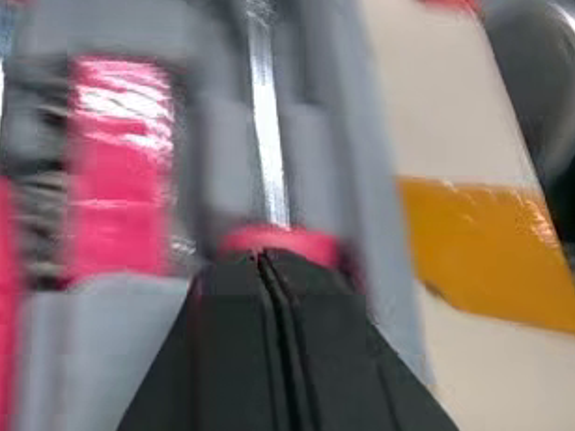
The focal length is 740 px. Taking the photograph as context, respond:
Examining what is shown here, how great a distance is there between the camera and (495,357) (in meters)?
0.129

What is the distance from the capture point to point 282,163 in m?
0.135

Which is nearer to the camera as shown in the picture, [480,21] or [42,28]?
[42,28]

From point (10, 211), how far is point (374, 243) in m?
0.060

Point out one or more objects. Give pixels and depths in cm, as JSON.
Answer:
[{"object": "screwdriver", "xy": [262, 129], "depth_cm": 13.6}]

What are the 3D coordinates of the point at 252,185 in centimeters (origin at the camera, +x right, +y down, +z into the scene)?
(-0.6, -0.5, 12.6)

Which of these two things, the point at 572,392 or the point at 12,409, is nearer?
the point at 12,409

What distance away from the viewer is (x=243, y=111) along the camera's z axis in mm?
137

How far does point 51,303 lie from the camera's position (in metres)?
0.105

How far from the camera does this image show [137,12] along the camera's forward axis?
0.470 feet

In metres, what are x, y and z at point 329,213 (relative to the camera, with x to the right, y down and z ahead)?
(0.007, 0.000, 0.131)

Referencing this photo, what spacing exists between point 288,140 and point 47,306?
0.055 metres

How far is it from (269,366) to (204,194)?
0.184ft

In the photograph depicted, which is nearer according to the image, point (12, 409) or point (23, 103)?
point (12, 409)

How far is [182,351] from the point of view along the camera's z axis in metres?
0.078

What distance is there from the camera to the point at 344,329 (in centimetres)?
7.4

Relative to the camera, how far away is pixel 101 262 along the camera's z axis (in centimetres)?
10.7

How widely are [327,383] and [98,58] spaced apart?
0.289 ft
